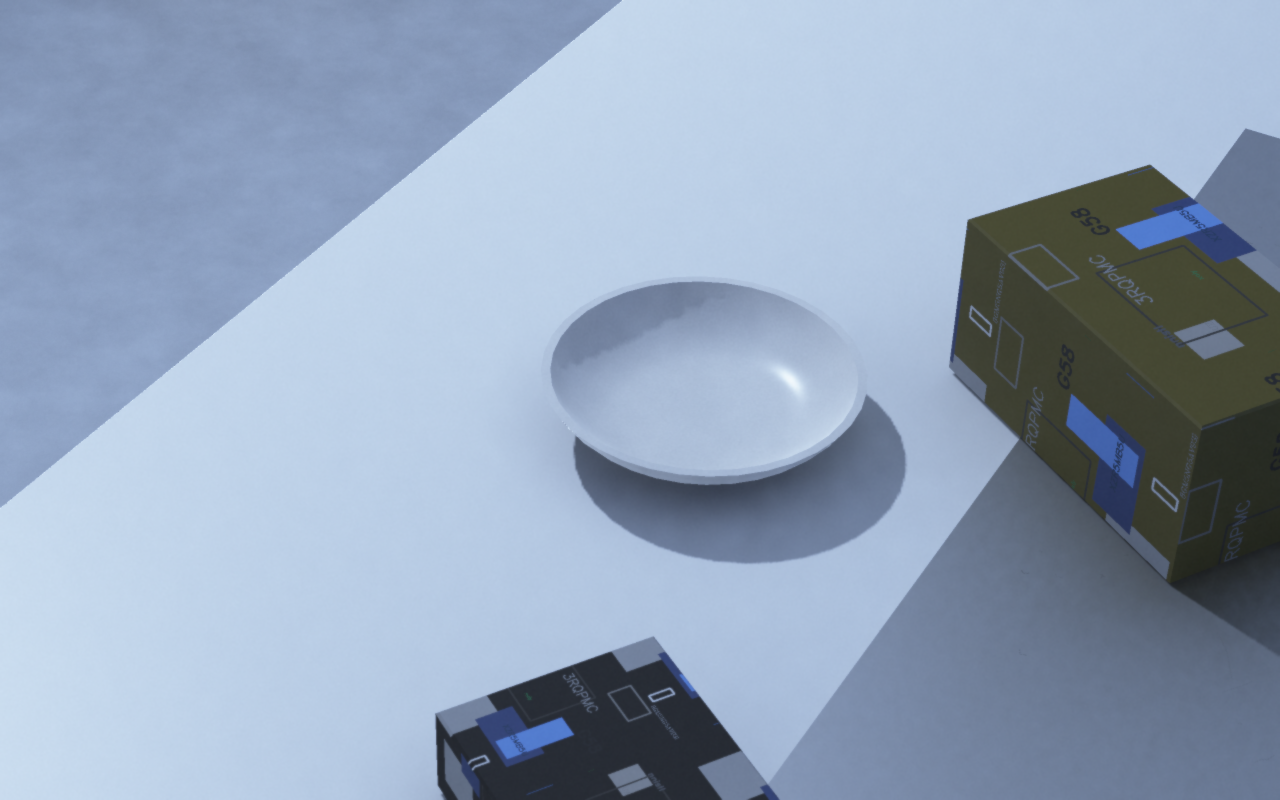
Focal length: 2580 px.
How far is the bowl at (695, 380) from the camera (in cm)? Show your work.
Real span ≈ 10.4 cm
Endpoints: (542, 380), (866, 380)
Span in the image = 866 - 542 = 324 px
Distance from the camera = focal length × real span / span in the image = 2580 × 10.4 / 324 = 82.8 cm
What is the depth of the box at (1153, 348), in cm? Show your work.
Real span ≈ 9.4 cm
Endpoints: (1045, 460), (1253, 247)
Span in the image = √((1253 - 1045)² + (460 - 247)²) = 298 px
Distance from the camera = focal length × real span / span in the image = 2580 × 9.4 / 298 = 81.4 cm
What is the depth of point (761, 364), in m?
0.859
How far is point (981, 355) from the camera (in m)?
0.845
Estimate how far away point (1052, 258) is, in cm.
81.1
